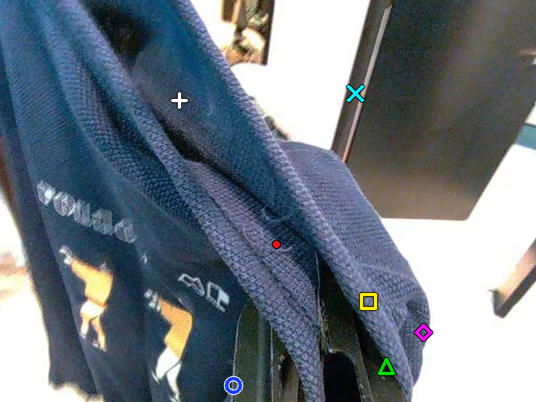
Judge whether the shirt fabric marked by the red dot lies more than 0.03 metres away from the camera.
yes
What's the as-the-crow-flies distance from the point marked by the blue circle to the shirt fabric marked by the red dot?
About 0.03 metres.
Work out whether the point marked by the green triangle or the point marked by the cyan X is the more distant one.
Farther: the point marked by the cyan X
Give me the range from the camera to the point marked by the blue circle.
Maybe 0.06 metres.
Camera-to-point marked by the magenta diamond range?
Maybe 0.10 metres.
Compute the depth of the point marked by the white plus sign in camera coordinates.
Roughly 0.09 metres.
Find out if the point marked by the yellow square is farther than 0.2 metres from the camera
no
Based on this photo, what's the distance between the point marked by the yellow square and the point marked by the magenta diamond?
It comes to 0.04 metres.
